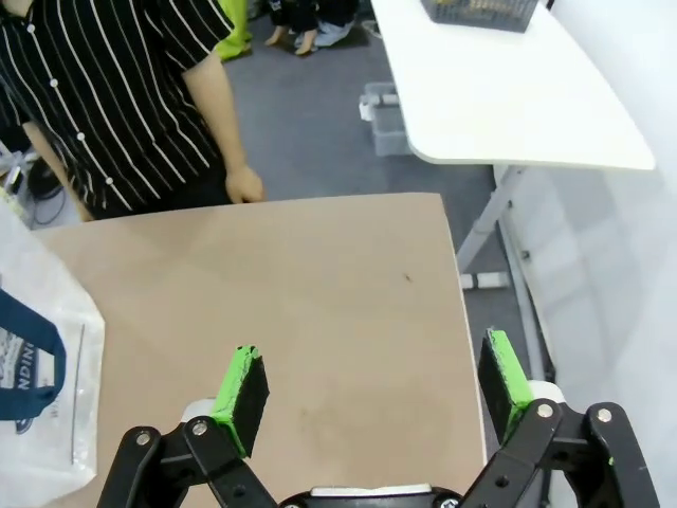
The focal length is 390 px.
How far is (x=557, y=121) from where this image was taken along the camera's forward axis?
0.655 metres

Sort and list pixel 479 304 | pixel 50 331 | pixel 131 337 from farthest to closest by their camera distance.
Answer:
pixel 479 304 > pixel 131 337 > pixel 50 331

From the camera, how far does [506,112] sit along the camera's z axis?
662mm

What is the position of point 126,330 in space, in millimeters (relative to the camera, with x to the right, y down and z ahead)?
(-329, 104, 550)

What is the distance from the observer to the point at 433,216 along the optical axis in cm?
61.6

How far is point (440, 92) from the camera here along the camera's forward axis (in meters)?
0.691

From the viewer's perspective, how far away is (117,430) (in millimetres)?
475

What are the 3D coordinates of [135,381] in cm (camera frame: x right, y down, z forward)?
(-29.6, 17.4, 51.1)

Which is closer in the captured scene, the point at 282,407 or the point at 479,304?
the point at 282,407

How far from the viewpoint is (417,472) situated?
17.15 inches

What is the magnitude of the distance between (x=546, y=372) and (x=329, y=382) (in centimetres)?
112.6

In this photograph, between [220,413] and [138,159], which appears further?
[138,159]

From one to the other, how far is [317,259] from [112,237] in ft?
1.293

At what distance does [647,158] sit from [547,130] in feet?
0.887

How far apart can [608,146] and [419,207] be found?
452 millimetres

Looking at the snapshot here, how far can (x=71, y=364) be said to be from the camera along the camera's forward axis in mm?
441

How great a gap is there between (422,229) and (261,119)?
179.1 centimetres

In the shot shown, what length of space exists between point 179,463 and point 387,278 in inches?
19.55

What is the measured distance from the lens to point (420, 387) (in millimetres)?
488

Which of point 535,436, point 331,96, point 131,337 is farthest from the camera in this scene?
point 331,96

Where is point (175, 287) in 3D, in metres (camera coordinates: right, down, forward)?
(-0.252, 0.035, 0.583)

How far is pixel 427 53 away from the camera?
0.759 meters
